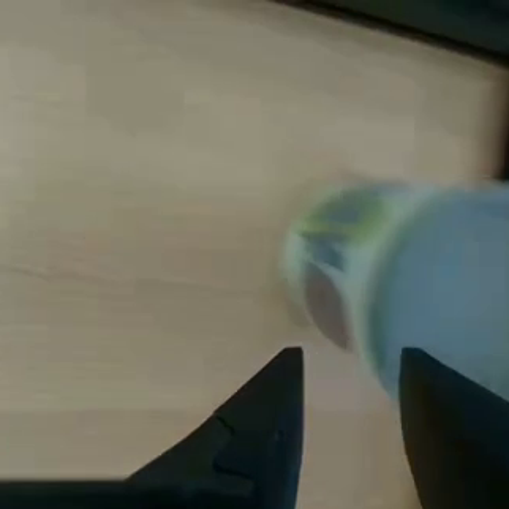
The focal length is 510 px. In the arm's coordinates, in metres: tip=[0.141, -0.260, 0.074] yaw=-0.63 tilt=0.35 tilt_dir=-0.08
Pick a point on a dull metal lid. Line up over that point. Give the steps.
Dull metal lid: pixel (486, 301)
Where the gripper would land: (328, 337)
Error right in the picture ≈ 0.035 m
Error up in the picture ≈ 0.010 m
Picture right, in the arm's axes = (cos(yaw), sin(yaw)) = (cos(-0.63), sin(-0.63)) = (0.808, -0.589)
Picture up, in the arm's axes = (-sin(yaw), cos(yaw)) = (0.589, 0.808)
Move = error right × picture right + error up × picture up = 0.035 × (0.808, -0.589) + 0.010 × (0.589, 0.808) = (0.034, -0.013) m
Target = tip + move = (0.141, -0.260) + (0.034, -0.013) = (0.175, -0.273) m
Length of the move = √(0.034² + (-0.013)²) = 0.036 m
Already lined up (within 0.02 m)? 0.036 ≥ 0.02, so no
